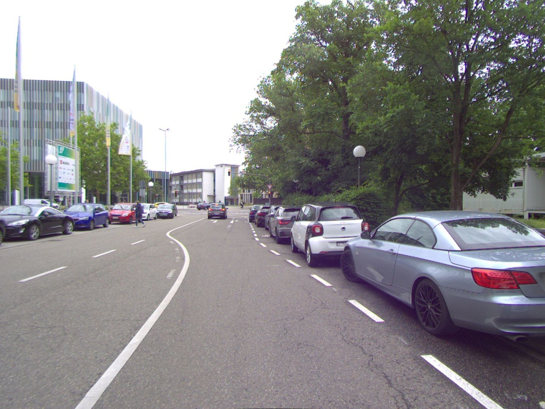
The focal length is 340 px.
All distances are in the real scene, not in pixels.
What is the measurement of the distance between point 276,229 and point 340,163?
1058 centimetres

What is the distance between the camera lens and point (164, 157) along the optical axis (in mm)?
62629

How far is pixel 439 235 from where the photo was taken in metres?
4.07

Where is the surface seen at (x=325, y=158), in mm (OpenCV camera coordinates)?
(3709, -3045, 23261)

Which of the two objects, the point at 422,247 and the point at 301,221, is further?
the point at 301,221

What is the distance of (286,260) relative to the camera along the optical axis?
29.2ft

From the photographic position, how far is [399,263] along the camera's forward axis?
466 cm

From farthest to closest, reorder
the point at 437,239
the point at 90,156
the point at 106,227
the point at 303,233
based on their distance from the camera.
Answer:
the point at 90,156 > the point at 106,227 > the point at 303,233 > the point at 437,239

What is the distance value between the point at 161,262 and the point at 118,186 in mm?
38326

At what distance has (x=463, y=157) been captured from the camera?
1636cm

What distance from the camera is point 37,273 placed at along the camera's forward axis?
7.21 m

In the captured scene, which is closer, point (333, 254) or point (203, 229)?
point (333, 254)

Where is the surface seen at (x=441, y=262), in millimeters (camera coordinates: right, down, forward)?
(1940, 643, 3810)

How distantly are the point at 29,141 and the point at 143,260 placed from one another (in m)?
87.6

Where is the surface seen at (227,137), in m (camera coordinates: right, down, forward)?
(-4.74, -6.77, 35.48)

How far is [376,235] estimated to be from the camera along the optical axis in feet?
19.1

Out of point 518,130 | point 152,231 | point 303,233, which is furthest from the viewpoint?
point 152,231

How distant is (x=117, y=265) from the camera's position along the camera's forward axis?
7985 mm

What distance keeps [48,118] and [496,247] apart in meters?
93.8

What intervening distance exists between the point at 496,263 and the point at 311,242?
4956mm

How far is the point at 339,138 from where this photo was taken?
72.5 feet

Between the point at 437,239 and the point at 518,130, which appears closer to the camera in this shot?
the point at 437,239

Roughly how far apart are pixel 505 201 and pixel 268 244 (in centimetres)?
2295
